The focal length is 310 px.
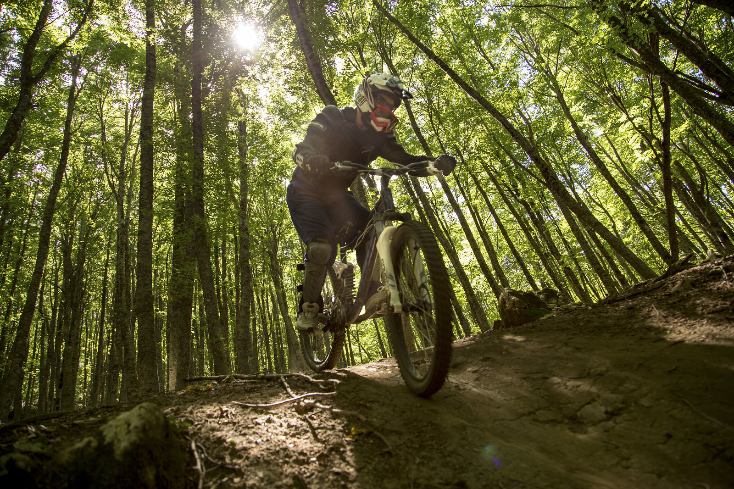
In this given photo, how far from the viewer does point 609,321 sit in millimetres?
3457

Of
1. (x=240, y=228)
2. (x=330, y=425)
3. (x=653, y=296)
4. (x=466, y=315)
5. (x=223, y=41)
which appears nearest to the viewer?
(x=330, y=425)

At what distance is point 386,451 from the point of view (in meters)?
1.69

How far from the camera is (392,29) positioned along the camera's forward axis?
35.5ft

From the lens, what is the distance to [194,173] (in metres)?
8.62

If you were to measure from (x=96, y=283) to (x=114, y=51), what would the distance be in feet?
57.7

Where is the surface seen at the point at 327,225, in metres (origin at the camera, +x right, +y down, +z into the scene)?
(-0.45, -0.22, 3.58)

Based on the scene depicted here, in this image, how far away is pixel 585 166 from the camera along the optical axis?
20531mm

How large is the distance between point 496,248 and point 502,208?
12.9 feet

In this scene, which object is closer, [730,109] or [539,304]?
[539,304]

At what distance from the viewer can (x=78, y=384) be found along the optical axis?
29.1 meters

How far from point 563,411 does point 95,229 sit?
1983cm

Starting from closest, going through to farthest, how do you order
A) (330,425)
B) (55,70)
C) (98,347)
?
(330,425), (55,70), (98,347)

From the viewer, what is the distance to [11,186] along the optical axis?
12.7 m

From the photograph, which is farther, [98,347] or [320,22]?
[98,347]

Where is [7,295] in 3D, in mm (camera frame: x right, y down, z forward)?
(-16381, 2328, 14258)

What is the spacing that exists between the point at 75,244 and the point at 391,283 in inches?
854

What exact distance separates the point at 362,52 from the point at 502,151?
6.96 metres

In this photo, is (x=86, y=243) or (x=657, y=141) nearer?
(x=657, y=141)

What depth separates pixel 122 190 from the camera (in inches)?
499

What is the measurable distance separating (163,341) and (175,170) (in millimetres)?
24980

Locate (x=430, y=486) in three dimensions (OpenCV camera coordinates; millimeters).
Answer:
(291, 1101, 1423)

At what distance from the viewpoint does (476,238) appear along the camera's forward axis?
2067 centimetres
